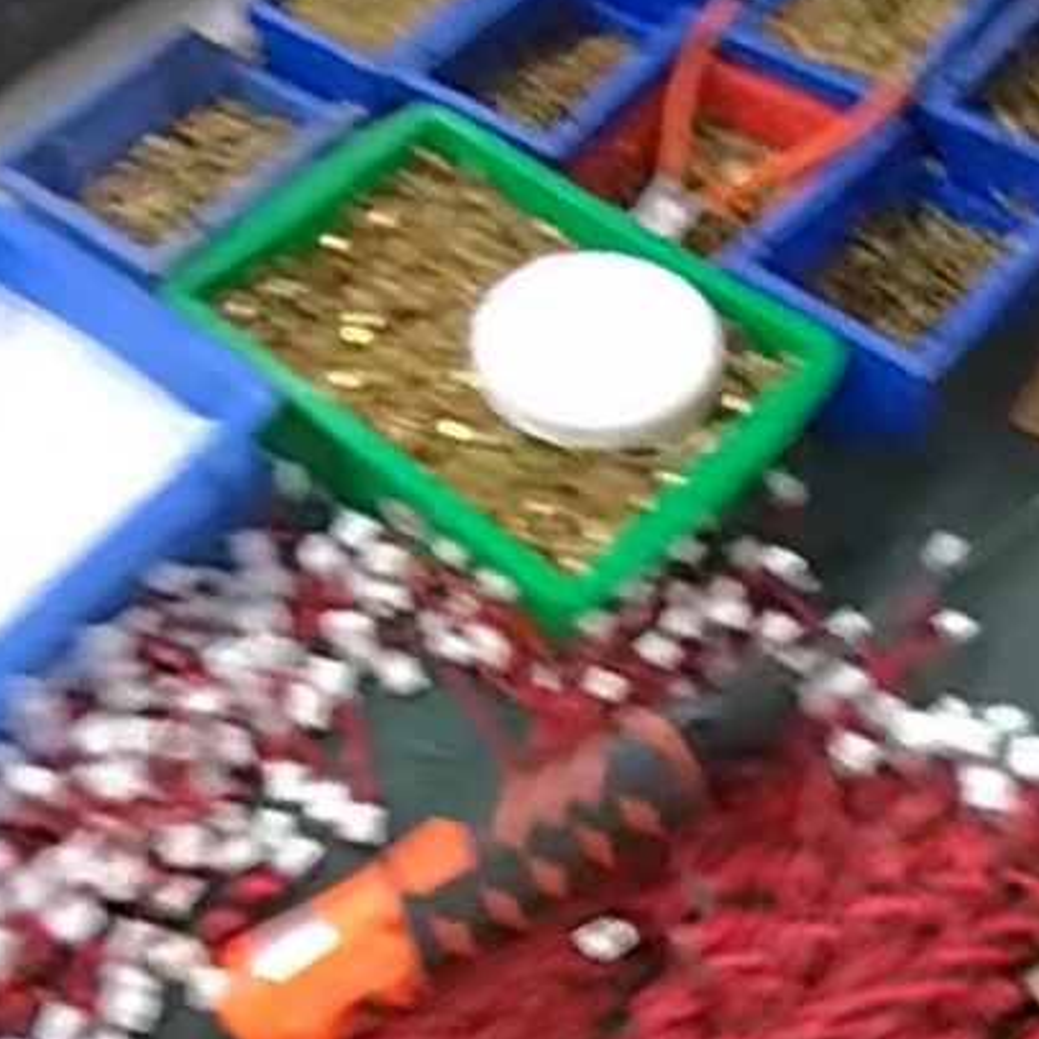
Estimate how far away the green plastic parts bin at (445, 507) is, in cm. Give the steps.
Edge pixels: (265, 199), (728, 512)
Physical span: about 24.6 cm
Apparent span = sqrt((728 - 265)^2 + (512 - 199)^2) = 559 px
Focal length: about 1470 px
Distance from the camera = focal length * physical span / apparent span = 1470 * 24.6 / 559 = 64.7 cm
